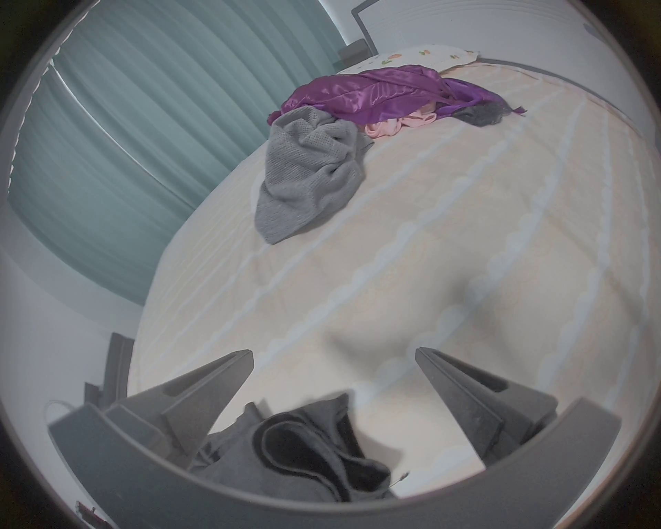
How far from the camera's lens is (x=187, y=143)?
87.6 cm

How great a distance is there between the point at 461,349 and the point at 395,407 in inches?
2.31

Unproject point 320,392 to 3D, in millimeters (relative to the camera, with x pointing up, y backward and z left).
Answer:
(-102, -126, 8)

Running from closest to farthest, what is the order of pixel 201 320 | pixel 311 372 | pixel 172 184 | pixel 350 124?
pixel 311 372
pixel 350 124
pixel 201 320
pixel 172 184

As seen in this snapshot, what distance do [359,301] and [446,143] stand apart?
9.44 inches

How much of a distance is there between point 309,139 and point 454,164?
17.2cm

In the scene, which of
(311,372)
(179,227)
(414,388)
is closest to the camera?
(414,388)

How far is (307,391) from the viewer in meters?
0.13

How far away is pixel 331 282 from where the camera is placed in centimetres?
17.2

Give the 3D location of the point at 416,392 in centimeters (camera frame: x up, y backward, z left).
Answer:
(-8.4, -9.6, -5.7)

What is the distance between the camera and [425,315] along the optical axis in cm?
11.7

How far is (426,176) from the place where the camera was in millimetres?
177

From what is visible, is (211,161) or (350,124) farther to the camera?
(211,161)

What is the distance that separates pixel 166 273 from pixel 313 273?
0.85 metres

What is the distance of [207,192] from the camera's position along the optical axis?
3.853ft

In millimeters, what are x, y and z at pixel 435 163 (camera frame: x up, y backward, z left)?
(123, -179, -127)

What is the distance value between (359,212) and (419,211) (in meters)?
0.07

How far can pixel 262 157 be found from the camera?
0.64 meters

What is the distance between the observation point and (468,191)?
5.55 inches

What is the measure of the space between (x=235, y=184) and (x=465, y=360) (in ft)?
2.70

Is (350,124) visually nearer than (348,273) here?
No

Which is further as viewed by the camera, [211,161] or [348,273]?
[211,161]

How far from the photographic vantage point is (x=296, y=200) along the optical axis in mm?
205
